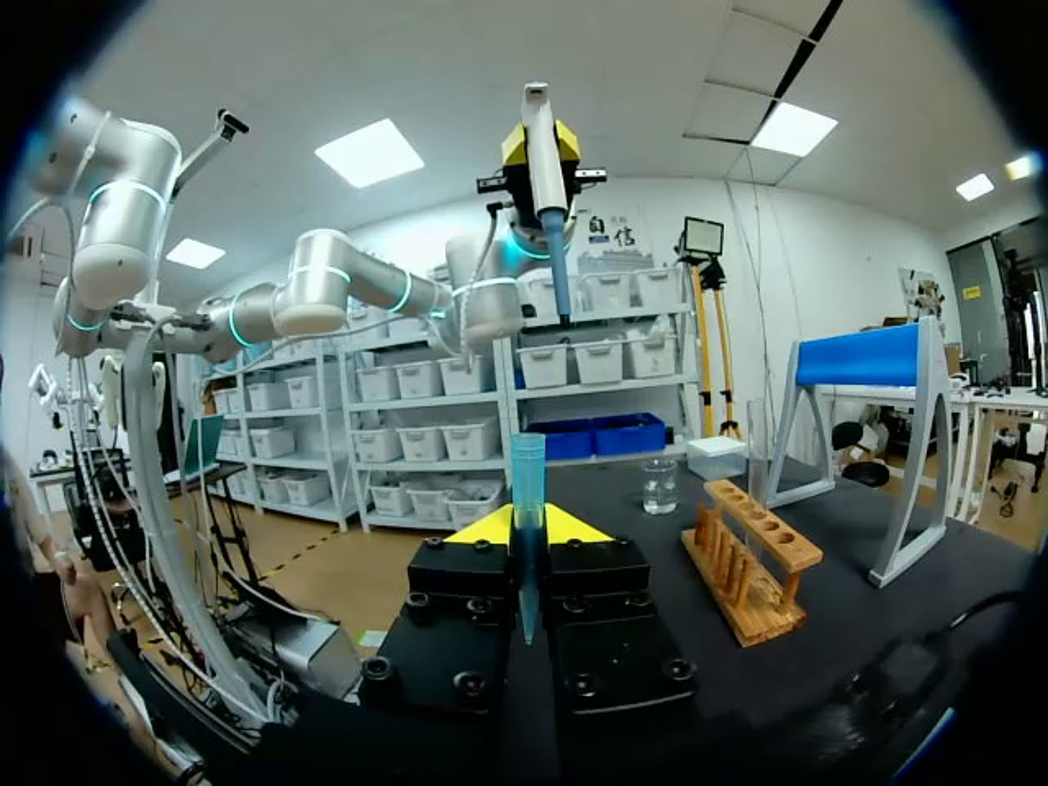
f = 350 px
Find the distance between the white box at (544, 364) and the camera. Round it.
2.0 m
